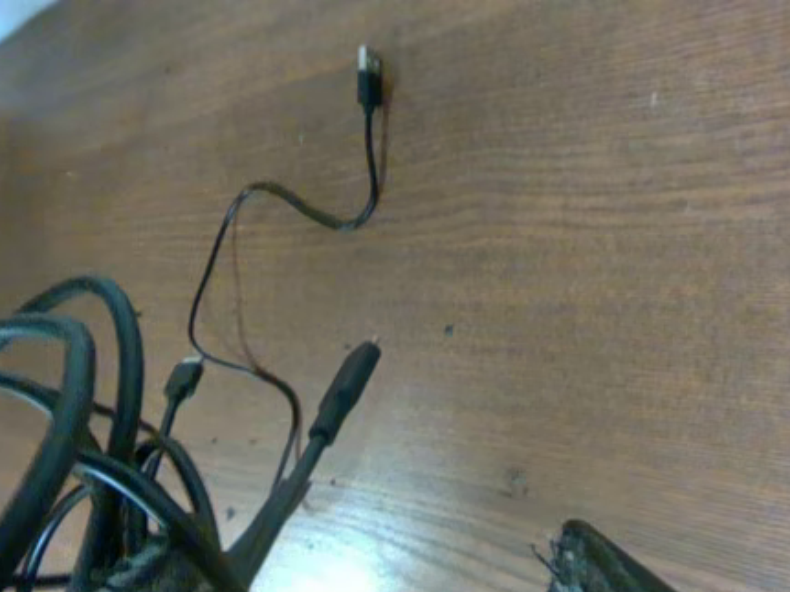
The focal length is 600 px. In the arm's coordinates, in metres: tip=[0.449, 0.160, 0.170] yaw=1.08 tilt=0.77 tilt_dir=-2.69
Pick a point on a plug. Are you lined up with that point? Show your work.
Plug: at (367, 61)
Where the gripper would land if lowered vertically: (665, 415)
Offset right in the picture ≈ -0.145 m
Offset up in the picture ≈ 0.173 m
Picture right, in the arm's axes = (cos(yaw), sin(yaw)) = (cos(1.08), sin(1.08)) = (0.471, 0.882)
Picture up, in the arm's axes = (-sin(yaw), cos(yaw)) = (-0.882, 0.471)
Move = offset right · picture right + offset up · picture up = -0.145 · (0.471, 0.882) + 0.173 · (-0.882, 0.471) = (-0.221, -0.046) m
Goal = tip + move = (0.449, 0.160) + (-0.221, -0.046) = (0.228, 0.114) m
Distance to move = √((-0.221)² + (-0.046)²) = 0.226 m
Lined up (within 0.02 m)? 0.226 ≥ 0.02, so no
